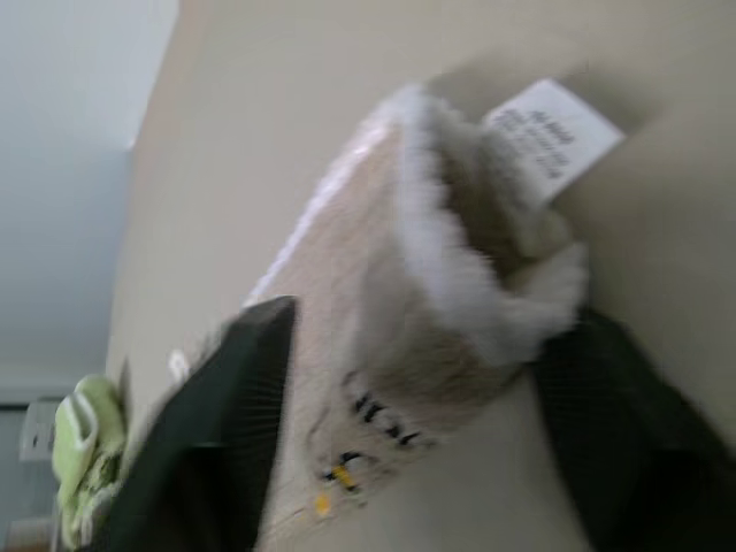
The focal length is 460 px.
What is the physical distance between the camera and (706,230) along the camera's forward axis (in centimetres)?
7.4

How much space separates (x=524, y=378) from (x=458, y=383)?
1.3 centimetres

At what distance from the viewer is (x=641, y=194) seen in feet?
0.263

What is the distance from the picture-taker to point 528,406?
85 mm

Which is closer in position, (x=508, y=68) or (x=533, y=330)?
(x=533, y=330)

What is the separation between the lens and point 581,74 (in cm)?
8.9

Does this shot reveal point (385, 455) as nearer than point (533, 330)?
No

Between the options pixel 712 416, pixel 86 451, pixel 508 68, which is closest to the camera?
pixel 712 416

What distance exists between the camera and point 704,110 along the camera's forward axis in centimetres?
7.6

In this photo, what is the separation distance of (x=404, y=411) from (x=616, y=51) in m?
0.083

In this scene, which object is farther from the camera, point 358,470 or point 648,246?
point 358,470

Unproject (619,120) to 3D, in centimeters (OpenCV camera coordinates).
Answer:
(4.7, -2.9, 8.3)

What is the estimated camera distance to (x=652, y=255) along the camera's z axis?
3.06 inches

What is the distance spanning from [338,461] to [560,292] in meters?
0.071

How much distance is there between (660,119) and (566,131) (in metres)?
0.016

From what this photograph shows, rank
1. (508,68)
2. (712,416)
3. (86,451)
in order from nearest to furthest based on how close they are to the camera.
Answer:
(712,416), (508,68), (86,451)

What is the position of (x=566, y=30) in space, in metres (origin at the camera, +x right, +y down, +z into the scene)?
(0.042, -0.051, 0.093)

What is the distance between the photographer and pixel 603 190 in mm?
83

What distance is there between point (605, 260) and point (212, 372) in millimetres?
70

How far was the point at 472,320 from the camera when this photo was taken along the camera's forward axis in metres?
0.069

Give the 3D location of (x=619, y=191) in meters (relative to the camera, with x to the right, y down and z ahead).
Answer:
(0.047, -0.015, 0.082)

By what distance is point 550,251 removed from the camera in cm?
8.5
